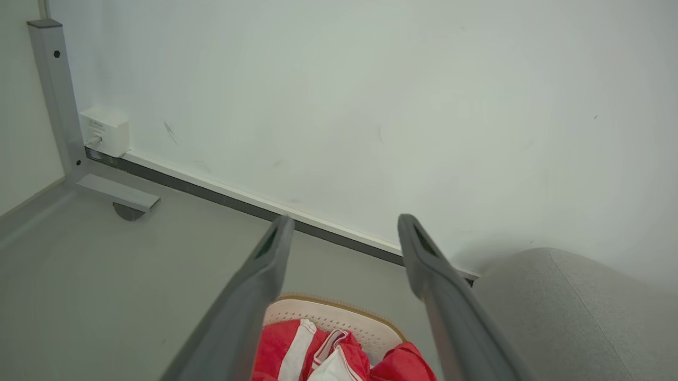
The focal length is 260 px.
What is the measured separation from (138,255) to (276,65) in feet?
1.658

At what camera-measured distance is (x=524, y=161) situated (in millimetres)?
598

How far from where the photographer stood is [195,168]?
685mm

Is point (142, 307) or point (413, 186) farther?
point (413, 186)

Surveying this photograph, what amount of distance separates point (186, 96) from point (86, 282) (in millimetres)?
431

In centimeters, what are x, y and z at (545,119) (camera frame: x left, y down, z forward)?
(-44.4, -17.7, 53.8)

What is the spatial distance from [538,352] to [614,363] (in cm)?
11.6

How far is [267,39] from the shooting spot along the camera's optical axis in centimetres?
49.4

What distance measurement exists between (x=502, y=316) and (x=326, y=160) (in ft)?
1.808

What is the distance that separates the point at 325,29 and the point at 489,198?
1.819 feet

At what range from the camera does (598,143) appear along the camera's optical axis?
0.557 m

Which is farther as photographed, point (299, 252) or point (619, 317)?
point (299, 252)

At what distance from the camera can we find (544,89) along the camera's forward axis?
1.653 ft

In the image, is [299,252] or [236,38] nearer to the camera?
[236,38]

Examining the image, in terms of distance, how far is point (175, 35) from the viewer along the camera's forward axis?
0.500m

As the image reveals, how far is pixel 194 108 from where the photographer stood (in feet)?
1.926

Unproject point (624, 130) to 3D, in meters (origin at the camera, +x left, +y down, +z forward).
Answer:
(-0.629, -0.157, 0.533)

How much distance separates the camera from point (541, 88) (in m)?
0.504

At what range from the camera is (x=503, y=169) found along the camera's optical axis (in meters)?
0.616

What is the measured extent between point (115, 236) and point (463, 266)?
946 mm

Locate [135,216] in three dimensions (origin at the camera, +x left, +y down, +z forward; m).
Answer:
(0.483, 0.036, 0.601)
